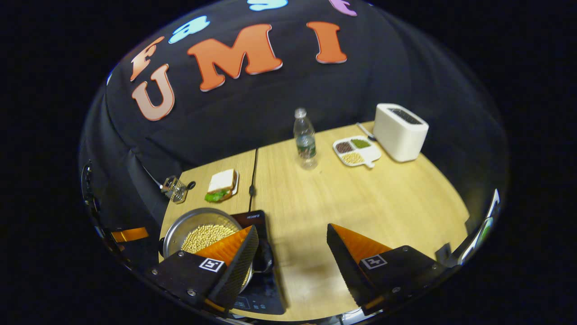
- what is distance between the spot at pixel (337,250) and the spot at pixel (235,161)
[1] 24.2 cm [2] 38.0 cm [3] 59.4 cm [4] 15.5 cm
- [3]
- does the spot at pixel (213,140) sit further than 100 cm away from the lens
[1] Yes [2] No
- [2]
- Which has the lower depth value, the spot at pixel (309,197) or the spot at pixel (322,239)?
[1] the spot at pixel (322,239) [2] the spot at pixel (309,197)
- [1]
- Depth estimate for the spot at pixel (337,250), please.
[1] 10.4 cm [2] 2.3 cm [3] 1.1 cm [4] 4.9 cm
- [1]
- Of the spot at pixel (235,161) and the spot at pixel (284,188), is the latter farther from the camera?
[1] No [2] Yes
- [1]
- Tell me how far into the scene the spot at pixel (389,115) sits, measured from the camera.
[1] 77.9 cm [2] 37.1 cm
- [2]
